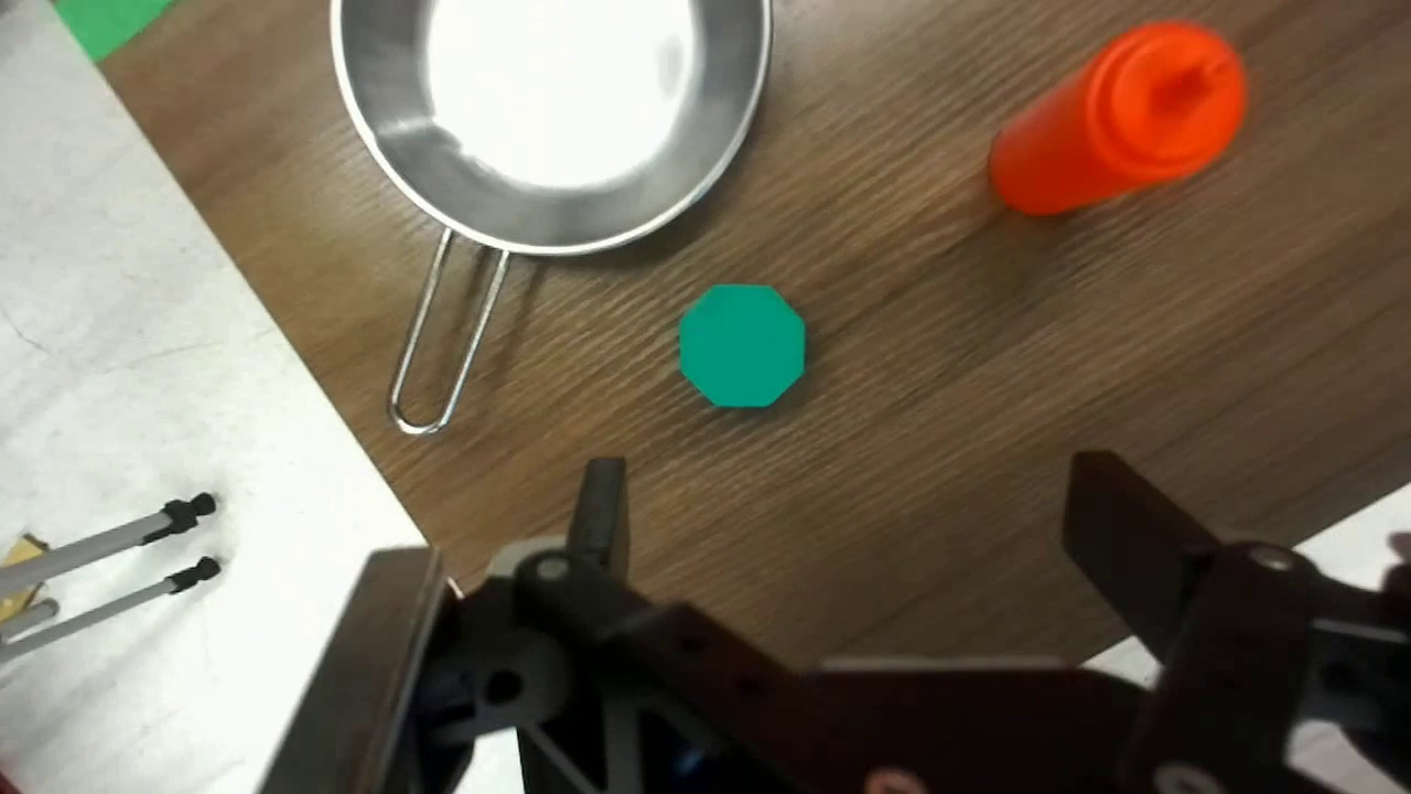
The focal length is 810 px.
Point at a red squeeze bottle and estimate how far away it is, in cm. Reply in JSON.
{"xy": [1119, 122], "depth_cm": 18.0}
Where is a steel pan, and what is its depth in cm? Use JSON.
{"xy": [551, 115], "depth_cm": 27.8}
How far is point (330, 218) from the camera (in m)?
0.29
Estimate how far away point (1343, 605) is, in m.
0.11
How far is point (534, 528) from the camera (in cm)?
30.0
